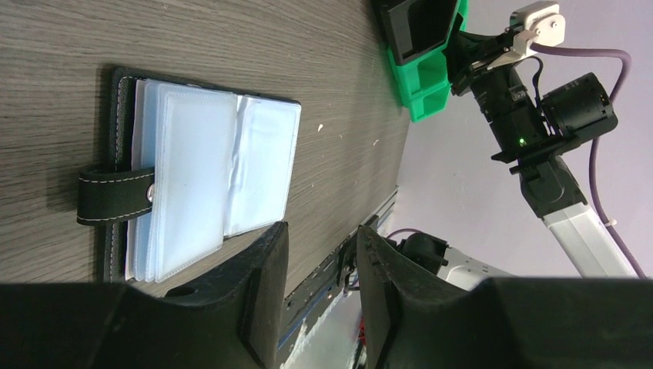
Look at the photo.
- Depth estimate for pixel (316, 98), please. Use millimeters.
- 309 millimeters
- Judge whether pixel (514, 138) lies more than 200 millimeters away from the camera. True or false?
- true
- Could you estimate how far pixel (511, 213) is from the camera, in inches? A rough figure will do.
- 30 inches
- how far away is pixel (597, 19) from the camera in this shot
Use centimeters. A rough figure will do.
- 62 centimeters
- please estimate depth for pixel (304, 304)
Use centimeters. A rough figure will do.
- 44 centimeters
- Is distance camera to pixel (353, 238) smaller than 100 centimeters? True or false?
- true
